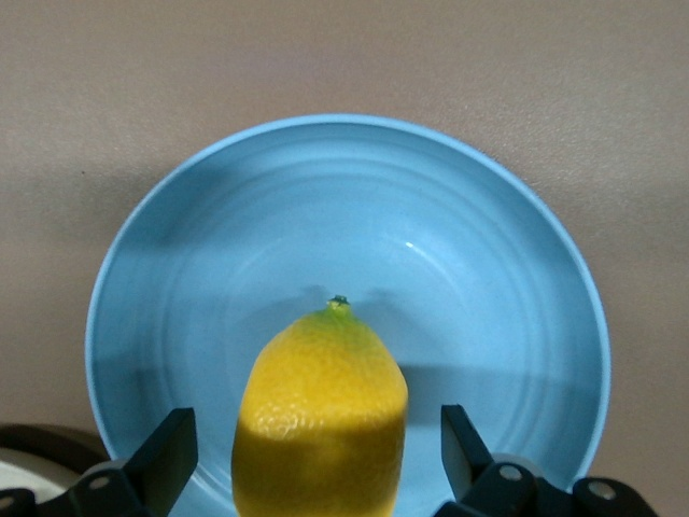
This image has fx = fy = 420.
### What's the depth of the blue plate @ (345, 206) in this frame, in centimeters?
16.4 centimeters

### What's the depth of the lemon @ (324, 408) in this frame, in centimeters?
12.4 centimeters

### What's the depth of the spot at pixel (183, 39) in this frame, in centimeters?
16.5 centimeters

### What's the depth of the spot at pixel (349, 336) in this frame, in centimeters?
14.1 centimeters

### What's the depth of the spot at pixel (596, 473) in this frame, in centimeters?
18.4 centimeters

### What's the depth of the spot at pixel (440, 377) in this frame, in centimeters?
17.4 centimeters

